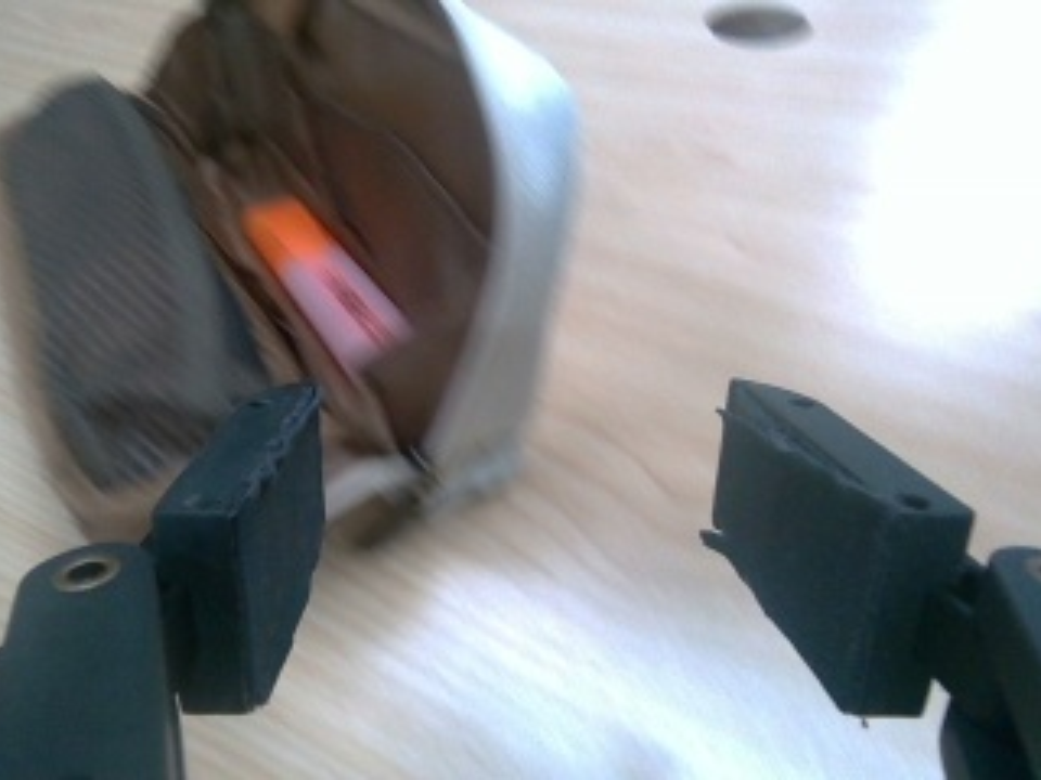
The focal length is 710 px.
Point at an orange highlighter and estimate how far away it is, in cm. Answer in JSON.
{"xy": [359, 323], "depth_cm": 21.3}
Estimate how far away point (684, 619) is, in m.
0.163
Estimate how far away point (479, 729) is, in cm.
15.1
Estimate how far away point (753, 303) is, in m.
0.227
